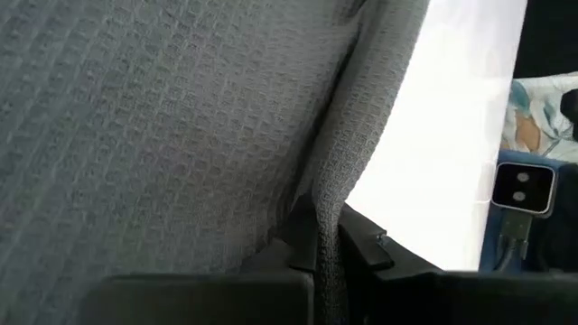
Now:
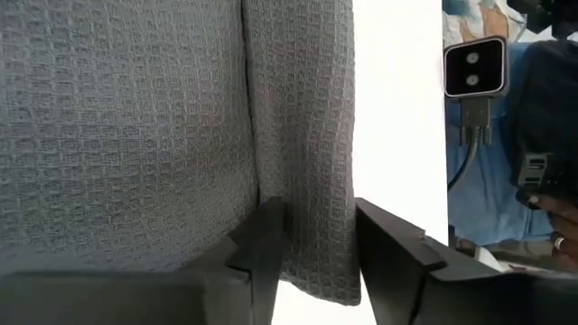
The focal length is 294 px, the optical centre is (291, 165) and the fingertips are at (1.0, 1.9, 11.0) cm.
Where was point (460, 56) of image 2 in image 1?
[511, 172]
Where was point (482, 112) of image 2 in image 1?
[522, 226]
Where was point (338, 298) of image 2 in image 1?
out of view
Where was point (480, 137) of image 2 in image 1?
[515, 249]
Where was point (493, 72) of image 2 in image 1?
[541, 196]
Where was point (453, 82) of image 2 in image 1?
[500, 192]
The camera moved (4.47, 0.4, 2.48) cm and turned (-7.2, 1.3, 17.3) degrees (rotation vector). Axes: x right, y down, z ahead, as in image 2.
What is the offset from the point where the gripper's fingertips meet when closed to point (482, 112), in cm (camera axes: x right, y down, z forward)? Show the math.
In image 1: (522, 226)
Lens distortion: small
With the camera's turn undone = (522, 226) rotated by (7.2, -1.3, -17.3) degrees = (513, 120)
Disparity in x = 513 − 482 = 31 px
Pixels from centre = 513 − 291 = 222 px
Depth = (focal length × move right − pixels from centre × move ahead) ÷ disparity = (294 × 4.47 − 222 × 2.48) ÷ 31 = (1314.18 − 550.56) ÷ 31 = 763.62 ÷ 31 = 24.6 cm
Right of the camera ≈ 16.3 cm
Down from the camera ≈ -4.5 cm
From the fingertips = (right, down, depth) − fingertips = (16.3, -4.5, 24.6) − (1.0, 1.9, 11.0) = (15.3, -6.4, 13.6) cm
Would the fingertips close on that exact spot? no
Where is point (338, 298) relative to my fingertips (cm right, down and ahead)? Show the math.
In image 1: out of view, so can't triangulate
Depth by eye ≈ 9.7 cm
Right of the camera = (x − centre x) × depth ÷ focal length = (338 − 291) × 9.7 ÷ 294 = 1.6 cm
Down from the camera = (y − centre y) × depth ÷ focal length = (298 − 165) × 9.7 ÷ 294 = 4.4 cm
From the fingertips = (right, down, depth) − fingertips = (1.6, 4.4, 9.7) − (1.0, 1.9, 11.0) = (0.6, 2.5, -1.3) cm
Would the fingertips close on that exact spot? no
